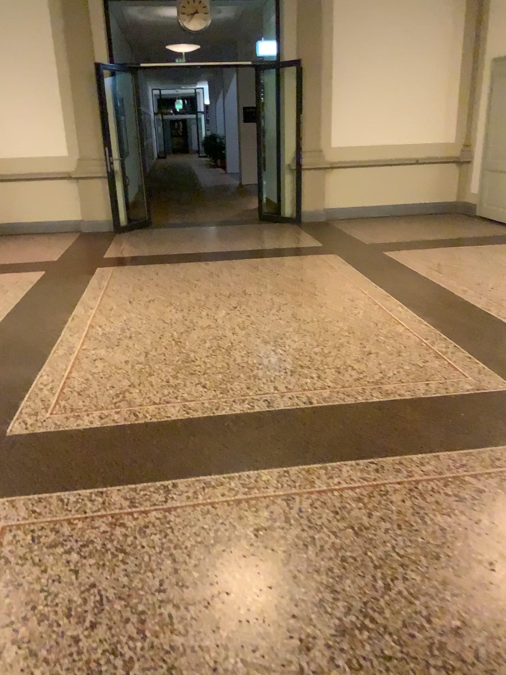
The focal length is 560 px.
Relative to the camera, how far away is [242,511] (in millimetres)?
2184

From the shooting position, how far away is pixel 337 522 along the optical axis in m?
2.12

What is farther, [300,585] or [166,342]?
[166,342]

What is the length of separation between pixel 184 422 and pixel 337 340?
1.42m

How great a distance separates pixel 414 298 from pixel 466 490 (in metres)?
2.66

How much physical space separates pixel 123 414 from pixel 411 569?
1.67m

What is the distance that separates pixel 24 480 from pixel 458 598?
1771mm

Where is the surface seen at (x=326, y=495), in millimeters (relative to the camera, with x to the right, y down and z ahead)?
(302, 667, 2264)

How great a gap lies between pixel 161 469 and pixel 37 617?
82cm

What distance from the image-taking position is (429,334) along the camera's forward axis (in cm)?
392

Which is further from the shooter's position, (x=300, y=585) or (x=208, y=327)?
(x=208, y=327)

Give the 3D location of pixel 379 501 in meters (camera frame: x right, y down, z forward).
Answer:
(0.51, 0.68, 2.23)

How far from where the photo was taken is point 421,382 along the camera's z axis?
3219 millimetres

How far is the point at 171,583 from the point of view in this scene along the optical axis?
1.86 m

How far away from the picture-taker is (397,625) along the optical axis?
1.68 meters

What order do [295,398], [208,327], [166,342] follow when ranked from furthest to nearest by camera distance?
[208,327]
[166,342]
[295,398]

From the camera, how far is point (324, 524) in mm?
2104

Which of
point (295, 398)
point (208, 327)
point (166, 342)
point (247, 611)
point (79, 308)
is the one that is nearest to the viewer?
point (247, 611)

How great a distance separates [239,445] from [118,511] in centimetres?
66

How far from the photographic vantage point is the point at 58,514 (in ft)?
7.22

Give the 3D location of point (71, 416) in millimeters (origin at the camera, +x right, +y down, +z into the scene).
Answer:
(-951, 455, 2955)

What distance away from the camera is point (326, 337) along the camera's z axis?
12.9 ft

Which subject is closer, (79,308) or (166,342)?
(166,342)
